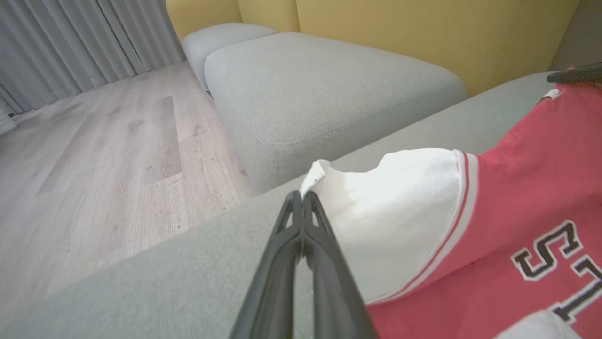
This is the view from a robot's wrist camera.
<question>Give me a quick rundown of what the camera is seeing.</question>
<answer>A gripper is reaching over a grey upholstered surface where a red and white garment with lettering is lying. Behind it are grey cushioned seats with yellow backs. To the left there's pale plank flooring and a grey curtain.</answer>
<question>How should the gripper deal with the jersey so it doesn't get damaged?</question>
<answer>Pinch a fold of the fabric gently and lift slowly so it doesn't snag or stretch.</answer>
<question>How far does point (x=437, y=299) lie from the point of view of this shot, in centimetres? Roughly is fine. Say it as you would aloud.</question>
<answer>Sixteen centimetres</answer>
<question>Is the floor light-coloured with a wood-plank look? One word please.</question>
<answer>Yes</answer>
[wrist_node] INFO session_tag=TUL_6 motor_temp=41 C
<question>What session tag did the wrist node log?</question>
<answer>The logged session tag is TUL_6.</answer>
<question>Say the depth of point (x=287, y=174). I need it in centimetres. Roughly is fine. Say it as you would aloud.</question>
<answer>Forty-six centimetres</answer>
<question>Does point (x=376, y=77) or the yellow backrest @ (x=423, y=32) sit farther from the camera?</question>
<answer>The yellow backrest @ (x=423, y=32)</answer>
